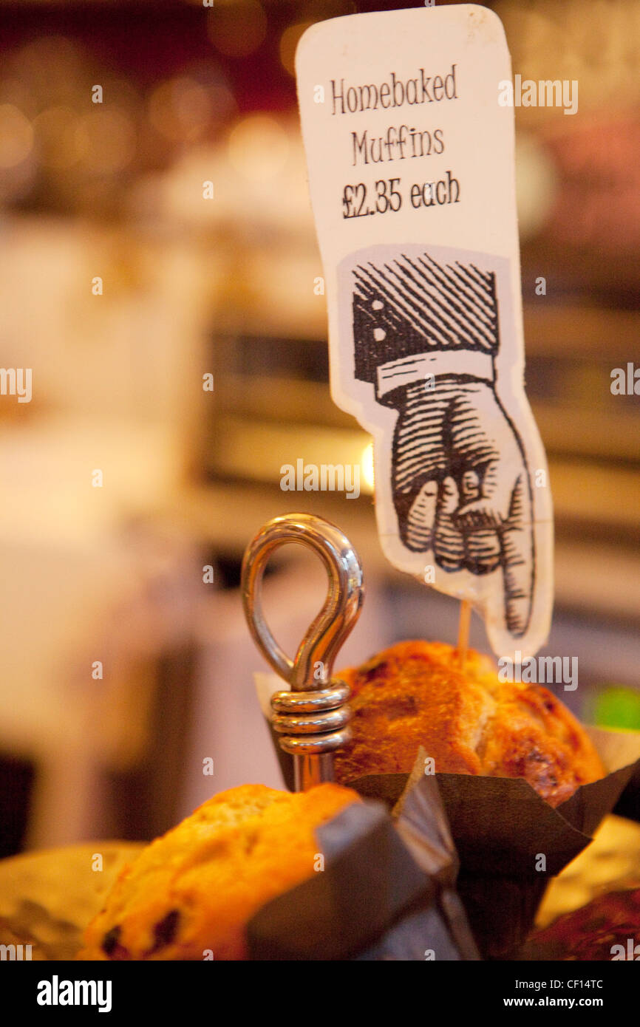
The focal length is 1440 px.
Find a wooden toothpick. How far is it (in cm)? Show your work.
Pixel: (463, 629)
Opposite edges: (461, 666), (465, 599)
Size in pixels = sqrt((465 - 461)^2 + (666 - 599)^2) = 67 px
True size ≈ 1.9 cm
Distance from the camera = focal length * true size / size in pixels = 1440 * 1.9 / 67 = 40.8 cm
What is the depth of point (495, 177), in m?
0.380
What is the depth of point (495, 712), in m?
0.393
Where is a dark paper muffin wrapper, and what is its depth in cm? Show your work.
Pixel: (373, 889)
Opposite edges: (250, 957), (453, 847)
Size in pixels = sqrt((453 - 250)^2 + (957 - 847)^2) = 231 px
True size ≈ 5.3 cm
Distance from the camera = focal length * true size / size in pixels = 1440 * 5.3 / 231 = 33.0 cm
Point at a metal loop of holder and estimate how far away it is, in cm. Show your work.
Pixel: (318, 647)
Opposite edges: (302, 513), (315, 782)
Size in pixels = sqrt((315 - 302)^2 + (782 - 513)^2) = 269 px
True size ≈ 6.9 cm
Distance from the camera = focal length * true size / size in pixels = 1440 * 6.9 / 269 = 36.9 cm
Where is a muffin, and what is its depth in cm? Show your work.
Pixel: (213, 876)
Opposite edges: (80, 958), (345, 787)
Size in pixels = sqrt((345 - 80)^2 + (958 - 787)^2) = 315 px
True size ≈ 7.4 cm
Distance from the camera = focal length * true size / size in pixels = 1440 * 7.4 / 315 = 33.8 cm
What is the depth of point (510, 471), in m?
0.391
